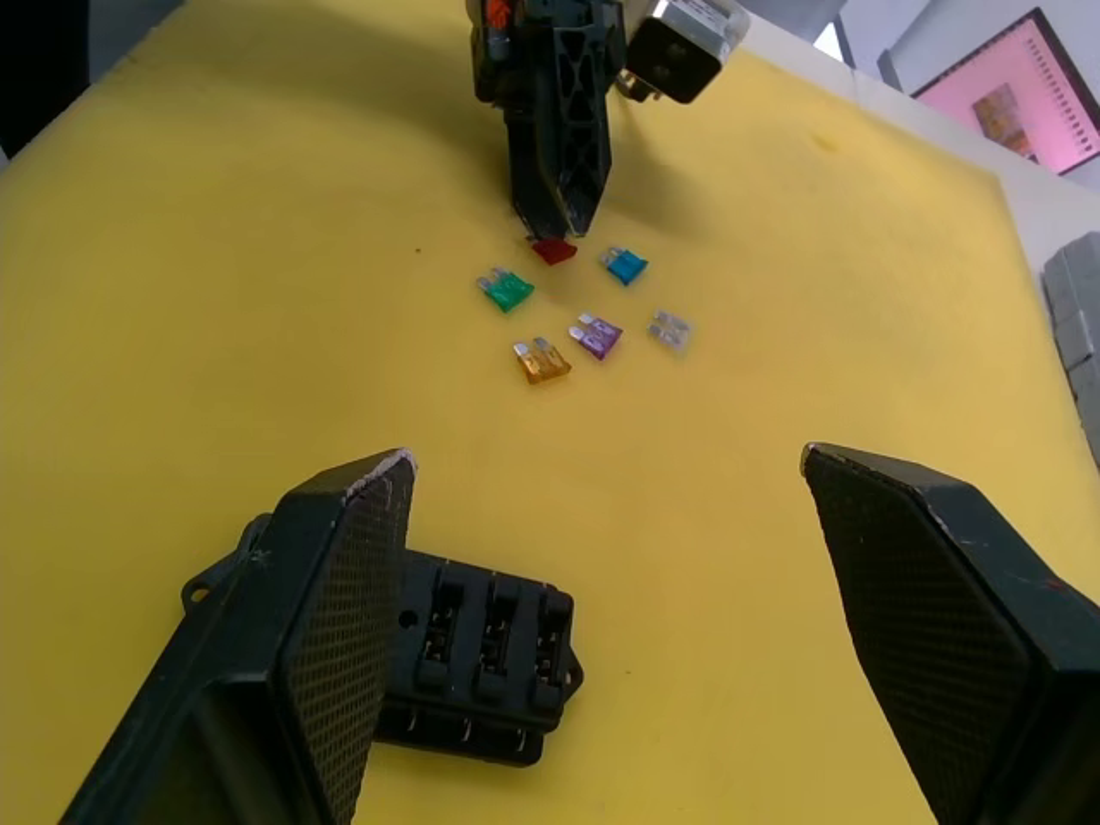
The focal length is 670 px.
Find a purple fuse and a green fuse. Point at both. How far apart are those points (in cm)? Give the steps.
Purple fuse: at (593, 334), depth: about 27.5 cm
Green fuse: at (506, 287), depth: about 26.9 cm
Gap across the image: about 4.0 cm
Depth gap = 27.5 - 26.9 = 0.6 cm
Total distance = sqrt(gap across the image^2 + depth gap^2) = sqrt(4.0^2 + 0.6^2) = 4.0 cm
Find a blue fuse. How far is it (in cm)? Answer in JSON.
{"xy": [624, 265], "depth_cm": 30.5}
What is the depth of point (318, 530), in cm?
7.1
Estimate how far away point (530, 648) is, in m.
0.177
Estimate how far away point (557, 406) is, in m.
0.253
